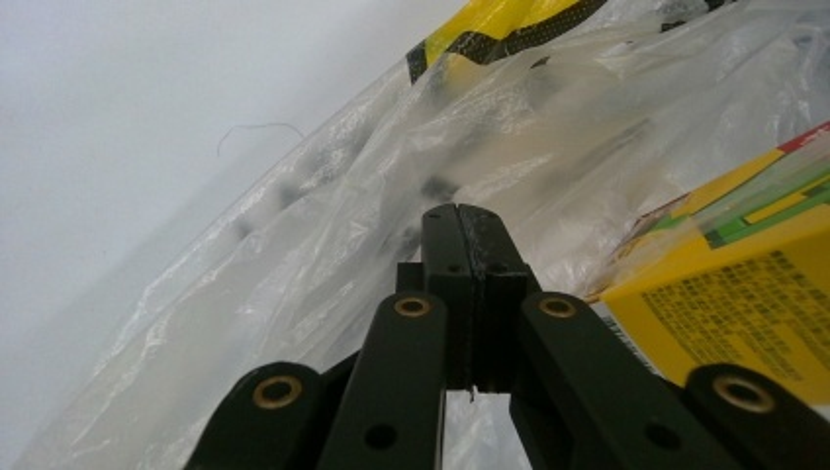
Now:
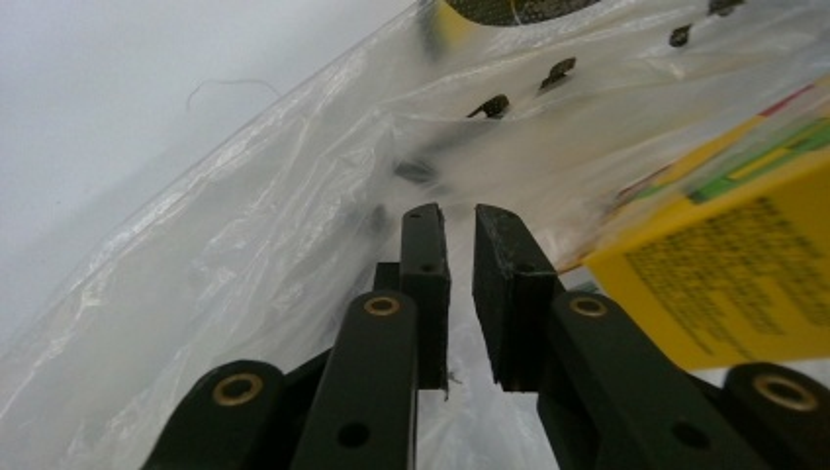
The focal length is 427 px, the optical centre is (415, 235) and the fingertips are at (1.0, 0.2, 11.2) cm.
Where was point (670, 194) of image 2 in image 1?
[690, 229]
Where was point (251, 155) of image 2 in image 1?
[281, 191]
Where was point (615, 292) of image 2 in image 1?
[632, 328]
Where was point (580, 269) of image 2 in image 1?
[598, 303]
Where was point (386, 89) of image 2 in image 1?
[399, 120]
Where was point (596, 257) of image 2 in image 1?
[613, 292]
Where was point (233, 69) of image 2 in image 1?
[260, 113]
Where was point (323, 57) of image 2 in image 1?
[344, 97]
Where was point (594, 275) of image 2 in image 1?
[610, 309]
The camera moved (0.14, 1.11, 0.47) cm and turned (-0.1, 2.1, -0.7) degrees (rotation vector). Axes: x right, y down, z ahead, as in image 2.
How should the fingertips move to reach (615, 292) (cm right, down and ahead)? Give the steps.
Match in image 1: (632, 328)
Lens distortion: small
With the camera's turn undone = (632, 328) rotated by (0.1, -2.1, 0.7) degrees = (611, 328)
Shift in y = 328 − 292 = 36 px
Pixels from centre = 328 − 235 = 93 px
Depth = (focal length × move down − pixels from centre × move ahead) ÷ shift = (427 × 1.11 − 93 × 0.47) ÷ 36 = (473.97 − 43.71) ÷ 36 = 430.26 ÷ 36 = 12.0 cm
Right of the camera = (x − centre x) × depth ÷ focal length = (615 − 415) × 12.0 ÷ 427 = 5.6 cm
Down from the camera = (y − centre y) × depth ÷ focal length = (292 − 235) × 12.0 ÷ 427 = 1.6 cm
Offset = (right, down, depth) − fingertips = (5.6, 1.6, 12.0) − (1.0, 0.2, 11.2) = (4.6, 1.4, 0.8) cm
Is that point where the fingertips would close? maybe
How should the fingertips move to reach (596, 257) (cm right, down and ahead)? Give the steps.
Match in image 1: (613, 292)
Lens distortion: small
With the camera's turn undone = (613, 292) rotated by (0.1, -2.1, 0.7) degrees = (594, 293)
Shift in y = 293 − 257 = 36 px
Pixels from centre = 293 − 235 = 58 px
Depth = (focal length × move down − pixels from centre × move ahead) ÷ shift = (427 × 1.11 − 58 × 0.47) ÷ 36 = (473.97 − 27.26) ÷ 36 = 446.71 ÷ 36 = 12.4 cm
Right of the camera = (x − centre x) × depth ÷ focal length = (596 − 415) × 12.4 ÷ 427 = 5.3 cm
Down from the camera = (y − centre y) × depth ÷ focal length = (257 − 235) × 12.4 ÷ 427 = 0.6 cm
Offset = (right, down, depth) − fingertips = (5.3, 0.6, 12.4) − (1.0, 0.2, 11.2) = (4.3, 0.4, 1.2) cm
Is that point where the fingertips would close? maybe
